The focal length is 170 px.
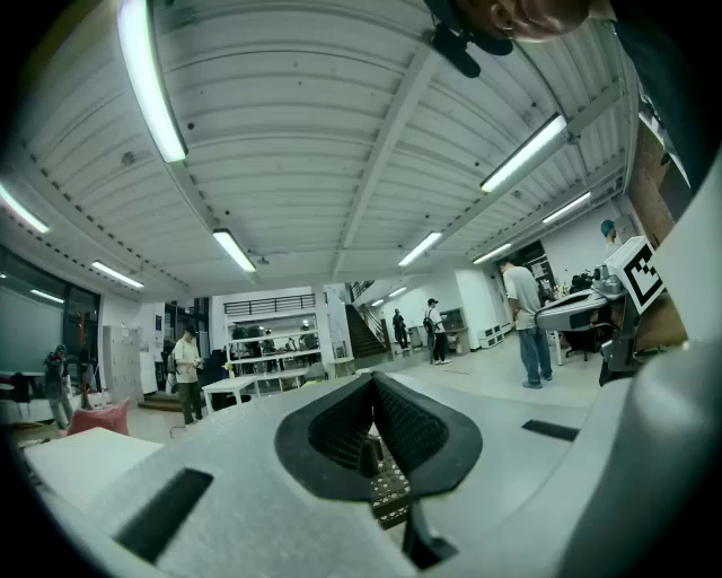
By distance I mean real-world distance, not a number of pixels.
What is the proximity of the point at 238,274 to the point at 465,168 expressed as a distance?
14.971 feet

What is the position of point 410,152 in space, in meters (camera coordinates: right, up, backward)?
(0.442, 1.445, -1.484)

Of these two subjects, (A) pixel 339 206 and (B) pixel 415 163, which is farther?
(A) pixel 339 206

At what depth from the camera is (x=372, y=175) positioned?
1.51 metres

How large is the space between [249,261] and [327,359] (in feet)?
8.49

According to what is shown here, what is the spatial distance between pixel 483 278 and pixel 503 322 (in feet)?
5.55

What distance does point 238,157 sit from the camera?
1.09 meters

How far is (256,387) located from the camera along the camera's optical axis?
236.2cm

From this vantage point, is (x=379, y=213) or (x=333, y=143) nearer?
(x=333, y=143)

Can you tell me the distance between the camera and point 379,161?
4.485 feet

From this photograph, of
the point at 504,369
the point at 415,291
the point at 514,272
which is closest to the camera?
the point at 514,272

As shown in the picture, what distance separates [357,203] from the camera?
1.95m

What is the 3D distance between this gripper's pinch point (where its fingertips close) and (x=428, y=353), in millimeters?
5122

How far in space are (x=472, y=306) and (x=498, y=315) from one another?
1.38 metres

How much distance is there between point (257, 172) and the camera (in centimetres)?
131.8

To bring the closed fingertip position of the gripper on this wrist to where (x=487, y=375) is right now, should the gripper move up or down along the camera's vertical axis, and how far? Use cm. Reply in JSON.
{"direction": "down", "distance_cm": 141.7}

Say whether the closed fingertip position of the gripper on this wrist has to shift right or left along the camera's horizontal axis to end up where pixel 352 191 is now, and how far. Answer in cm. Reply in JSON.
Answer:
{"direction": "left", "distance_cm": 19.7}

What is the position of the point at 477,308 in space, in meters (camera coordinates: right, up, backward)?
(3.214, -0.541, -4.496)

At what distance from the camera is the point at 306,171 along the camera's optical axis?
4.884 ft

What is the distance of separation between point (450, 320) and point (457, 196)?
138.70 inches

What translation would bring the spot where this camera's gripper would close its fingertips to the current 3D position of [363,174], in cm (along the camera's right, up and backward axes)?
(-5.3, 131.6, -153.9)

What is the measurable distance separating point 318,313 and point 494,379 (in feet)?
12.40

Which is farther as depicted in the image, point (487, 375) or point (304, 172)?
point (487, 375)

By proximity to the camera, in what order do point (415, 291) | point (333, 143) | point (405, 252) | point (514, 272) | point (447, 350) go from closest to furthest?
1. point (333, 143)
2. point (514, 272)
3. point (405, 252)
4. point (447, 350)
5. point (415, 291)

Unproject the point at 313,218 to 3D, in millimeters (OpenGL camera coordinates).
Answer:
(-773, 1015, -2242)

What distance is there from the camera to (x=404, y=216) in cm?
261.5

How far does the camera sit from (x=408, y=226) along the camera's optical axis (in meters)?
2.94
